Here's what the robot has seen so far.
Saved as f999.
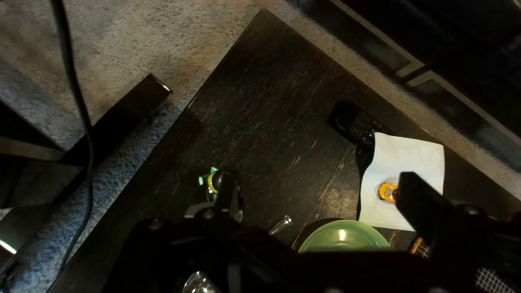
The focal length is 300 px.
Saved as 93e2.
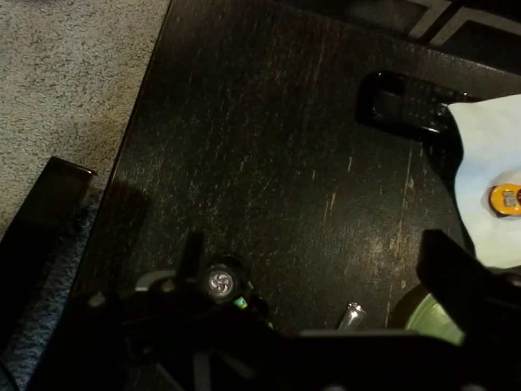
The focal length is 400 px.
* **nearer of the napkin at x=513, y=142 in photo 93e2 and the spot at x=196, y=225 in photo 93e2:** the spot at x=196, y=225 in photo 93e2
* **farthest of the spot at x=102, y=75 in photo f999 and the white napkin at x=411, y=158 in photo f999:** the spot at x=102, y=75 in photo f999
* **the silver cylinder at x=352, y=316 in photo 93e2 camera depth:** 13.7 inches
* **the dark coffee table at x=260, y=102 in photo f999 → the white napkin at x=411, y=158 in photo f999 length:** 11.1 inches
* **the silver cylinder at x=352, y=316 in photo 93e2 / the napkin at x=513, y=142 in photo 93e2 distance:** 9.0 inches
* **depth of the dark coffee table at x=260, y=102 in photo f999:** 19.6 inches
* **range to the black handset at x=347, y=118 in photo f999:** 19.8 inches
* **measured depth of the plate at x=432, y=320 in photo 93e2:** 13.8 inches
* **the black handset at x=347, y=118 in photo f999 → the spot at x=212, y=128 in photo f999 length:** 8.9 inches
